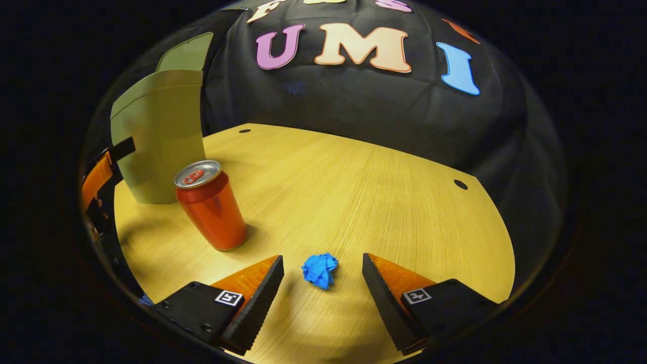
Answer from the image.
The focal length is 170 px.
Which object has the greater depth, the upright can at (x=212, y=204) or the point at (x=385, y=121)?
Answer:
the point at (x=385, y=121)
Work out how far the point at (x=216, y=96) is from the camera's viewpoint. No need to be exact.
Answer:
about 61 centimeters
What's the depth to the crumpled paper at (x=320, y=270)? No need to be exact.
Answer:
about 14 centimeters
Please report the distance between the lens and the point at (x=231, y=174). No need to be exact.
Answer:
about 32 centimeters
